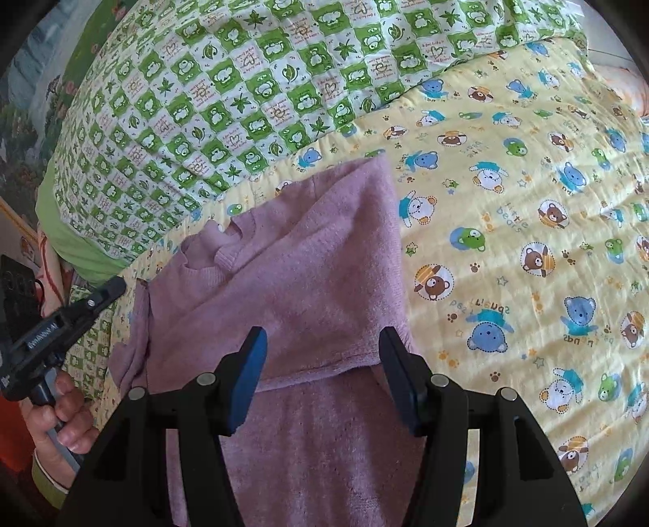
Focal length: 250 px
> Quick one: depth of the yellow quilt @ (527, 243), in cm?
14.2cm
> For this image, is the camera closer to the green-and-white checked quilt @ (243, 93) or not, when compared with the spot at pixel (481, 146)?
No
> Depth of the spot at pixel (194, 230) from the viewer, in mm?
380mm
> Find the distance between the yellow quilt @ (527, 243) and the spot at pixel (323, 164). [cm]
24.9cm
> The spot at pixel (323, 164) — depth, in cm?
30.0cm
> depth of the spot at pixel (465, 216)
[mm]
176mm
